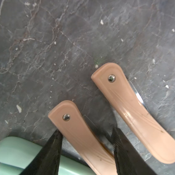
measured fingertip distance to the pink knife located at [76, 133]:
0.018 m
